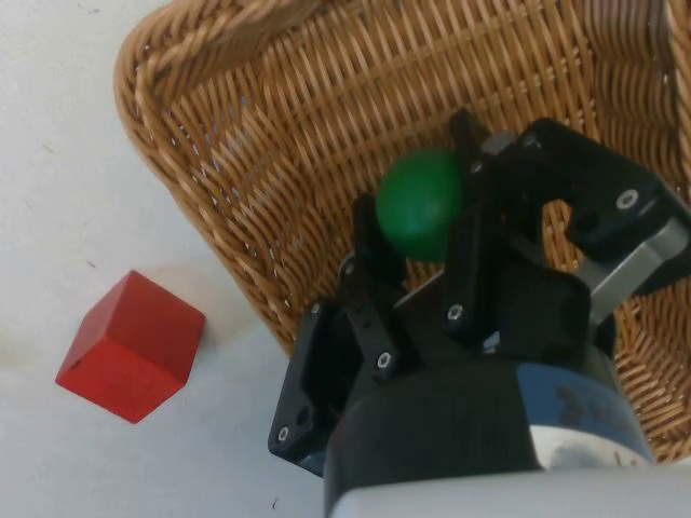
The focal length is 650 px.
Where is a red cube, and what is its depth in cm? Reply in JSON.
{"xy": [131, 356], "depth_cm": 32.3}
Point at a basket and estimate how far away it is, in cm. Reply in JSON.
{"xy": [270, 110], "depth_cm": 27.3}
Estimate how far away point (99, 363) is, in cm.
32.6
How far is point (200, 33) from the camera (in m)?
0.207
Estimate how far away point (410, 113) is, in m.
0.273
